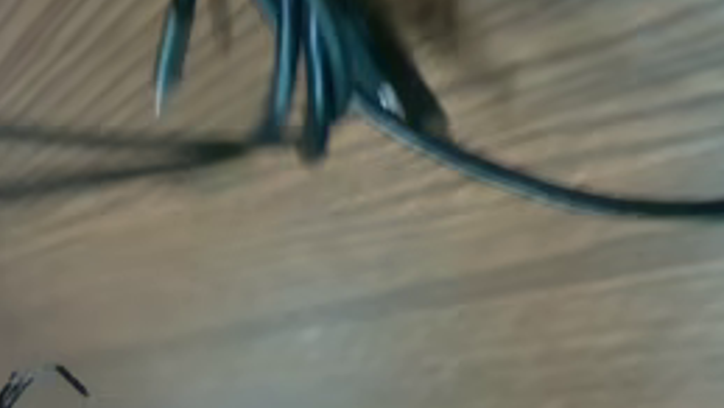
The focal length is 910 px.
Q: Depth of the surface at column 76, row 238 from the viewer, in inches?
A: Maybe 16in.
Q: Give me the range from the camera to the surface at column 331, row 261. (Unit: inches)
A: I'd say 13in.
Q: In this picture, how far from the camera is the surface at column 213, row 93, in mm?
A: Estimated at 312mm.
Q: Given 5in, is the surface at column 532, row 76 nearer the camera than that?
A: No.
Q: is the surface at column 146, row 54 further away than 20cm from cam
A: Yes.
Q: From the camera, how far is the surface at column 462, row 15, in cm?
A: 24cm from the camera.
